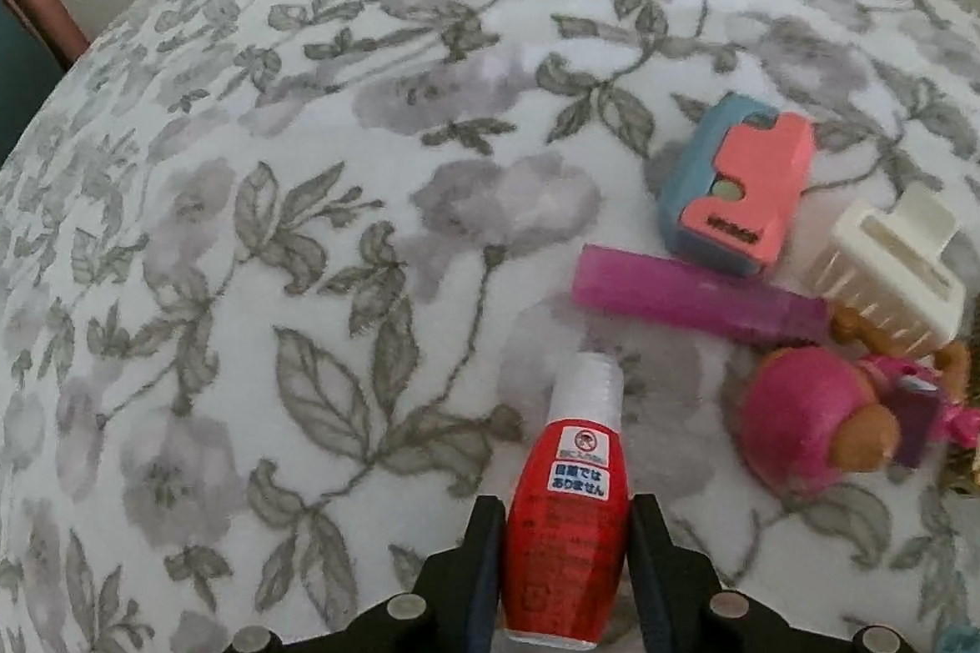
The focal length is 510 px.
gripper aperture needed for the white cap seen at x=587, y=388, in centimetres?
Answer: 1.9
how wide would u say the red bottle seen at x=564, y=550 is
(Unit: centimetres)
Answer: 2.6
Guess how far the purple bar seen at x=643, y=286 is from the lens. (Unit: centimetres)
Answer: 15.2
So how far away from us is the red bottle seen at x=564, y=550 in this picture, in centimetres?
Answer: 10.6
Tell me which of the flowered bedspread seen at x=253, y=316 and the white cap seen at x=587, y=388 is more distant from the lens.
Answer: flowered bedspread
